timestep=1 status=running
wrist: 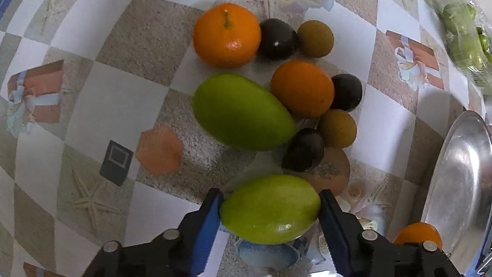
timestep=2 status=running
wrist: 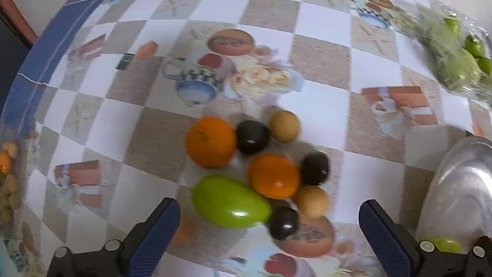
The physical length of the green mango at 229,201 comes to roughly 54 millimetres.
